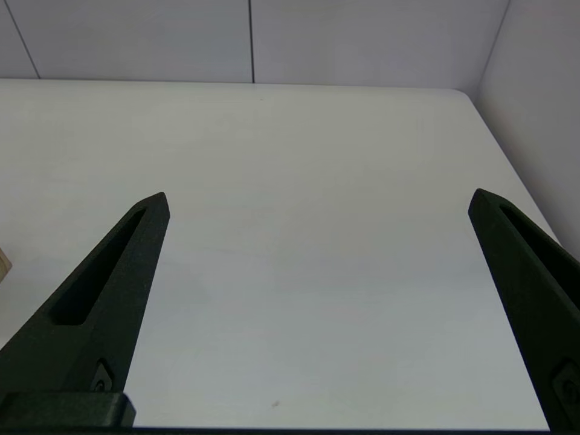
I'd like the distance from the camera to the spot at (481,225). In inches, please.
4.8 in

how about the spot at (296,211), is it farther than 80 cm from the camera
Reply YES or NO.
NO

